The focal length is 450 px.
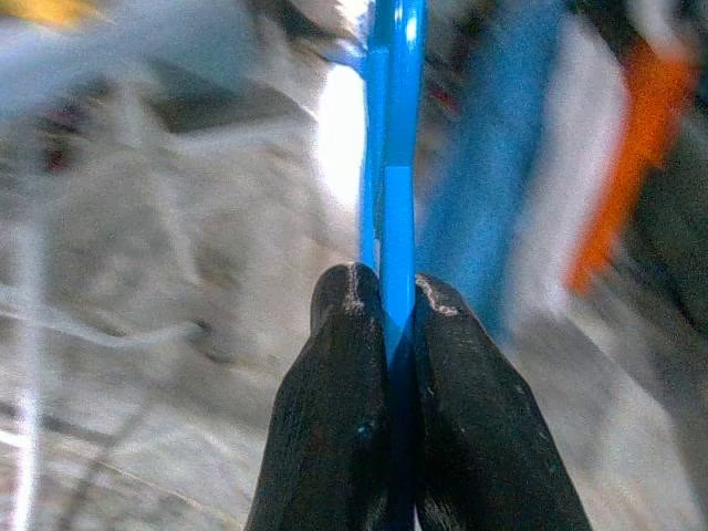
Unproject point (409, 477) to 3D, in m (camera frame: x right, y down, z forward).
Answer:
(0.008, 0.032, 0.068)

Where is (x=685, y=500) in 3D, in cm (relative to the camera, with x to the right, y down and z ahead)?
(64.2, 45.6, 86.4)

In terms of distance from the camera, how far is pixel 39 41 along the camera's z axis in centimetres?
41.2

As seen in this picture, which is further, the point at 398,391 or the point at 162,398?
the point at 162,398

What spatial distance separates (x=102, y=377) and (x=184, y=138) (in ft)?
1.835

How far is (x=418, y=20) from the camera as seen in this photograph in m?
0.084

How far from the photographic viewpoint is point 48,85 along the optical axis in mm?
410

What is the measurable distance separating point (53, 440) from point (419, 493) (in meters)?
1.049

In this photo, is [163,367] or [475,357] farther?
[163,367]

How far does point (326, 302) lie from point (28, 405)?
0.837 m

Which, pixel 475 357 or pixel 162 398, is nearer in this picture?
pixel 475 357

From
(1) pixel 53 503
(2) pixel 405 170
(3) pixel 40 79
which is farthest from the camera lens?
(1) pixel 53 503

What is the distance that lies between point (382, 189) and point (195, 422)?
0.957 m

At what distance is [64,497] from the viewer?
0.804 m

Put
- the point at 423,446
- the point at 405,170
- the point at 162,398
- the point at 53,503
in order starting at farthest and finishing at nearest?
1. the point at 162,398
2. the point at 53,503
3. the point at 405,170
4. the point at 423,446

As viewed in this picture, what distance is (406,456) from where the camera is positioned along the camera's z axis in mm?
69

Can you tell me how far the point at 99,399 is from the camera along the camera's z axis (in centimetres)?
93.9

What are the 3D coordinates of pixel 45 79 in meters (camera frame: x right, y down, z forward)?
(-0.282, -0.171, 0.406)

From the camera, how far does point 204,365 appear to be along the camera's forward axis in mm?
1020

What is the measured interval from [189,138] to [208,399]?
58.0 centimetres

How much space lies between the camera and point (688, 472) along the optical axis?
2.964ft

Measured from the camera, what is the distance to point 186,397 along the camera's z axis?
954mm

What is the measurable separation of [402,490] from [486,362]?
0.024 m
